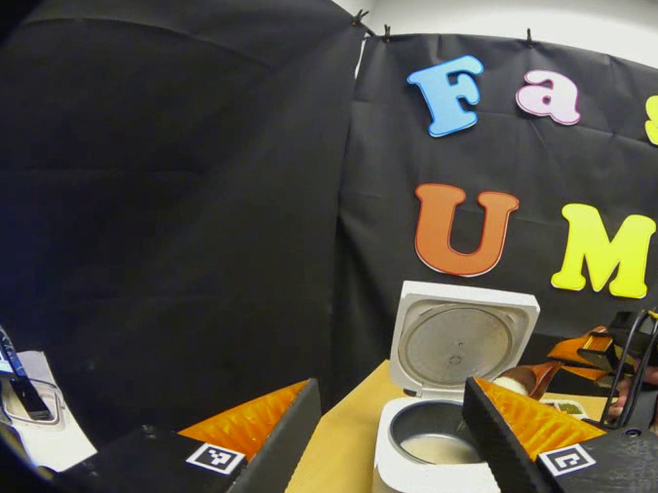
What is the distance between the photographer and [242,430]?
9.5 centimetres

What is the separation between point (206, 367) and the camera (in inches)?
29.10

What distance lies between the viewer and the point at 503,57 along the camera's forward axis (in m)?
0.79

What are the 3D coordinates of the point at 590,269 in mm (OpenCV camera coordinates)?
(773, 80, 689)

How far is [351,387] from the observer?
1040mm

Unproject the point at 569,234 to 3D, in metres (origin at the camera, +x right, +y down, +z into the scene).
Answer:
(0.711, -0.045, 0.726)

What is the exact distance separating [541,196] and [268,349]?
3.225 feet

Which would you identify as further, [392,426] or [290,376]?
[290,376]

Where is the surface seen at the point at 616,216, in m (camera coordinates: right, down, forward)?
(0.856, -0.111, 0.639)

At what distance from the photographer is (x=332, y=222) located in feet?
3.28

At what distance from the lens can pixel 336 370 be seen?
1.06 meters

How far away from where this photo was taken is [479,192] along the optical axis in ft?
2.84

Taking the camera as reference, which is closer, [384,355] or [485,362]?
[485,362]

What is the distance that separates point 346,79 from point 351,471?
1.22 m

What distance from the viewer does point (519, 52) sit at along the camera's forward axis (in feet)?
2.47

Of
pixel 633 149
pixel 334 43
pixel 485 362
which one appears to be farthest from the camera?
pixel 334 43

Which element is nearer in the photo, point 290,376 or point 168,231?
point 168,231

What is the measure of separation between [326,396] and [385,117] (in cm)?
115.8

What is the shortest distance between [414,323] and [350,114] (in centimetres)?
85.4

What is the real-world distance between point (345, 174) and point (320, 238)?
0.26m

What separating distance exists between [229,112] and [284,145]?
0.20 m

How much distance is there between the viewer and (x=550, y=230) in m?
0.76

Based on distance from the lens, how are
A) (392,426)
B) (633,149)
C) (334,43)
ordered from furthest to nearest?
(334,43) > (633,149) > (392,426)
